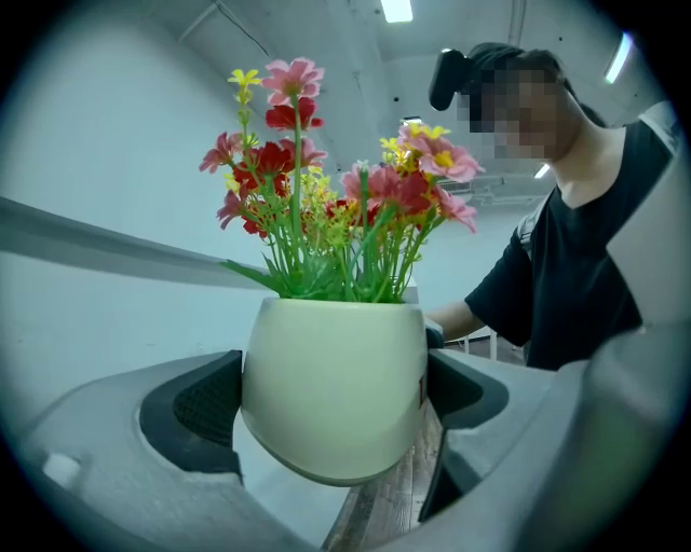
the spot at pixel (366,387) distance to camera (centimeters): 6.4
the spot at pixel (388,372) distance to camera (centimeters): 6.8
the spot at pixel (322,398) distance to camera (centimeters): 6.2
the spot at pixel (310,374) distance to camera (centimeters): 6.5
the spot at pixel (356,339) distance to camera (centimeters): 6.9
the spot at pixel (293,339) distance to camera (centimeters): 7.2
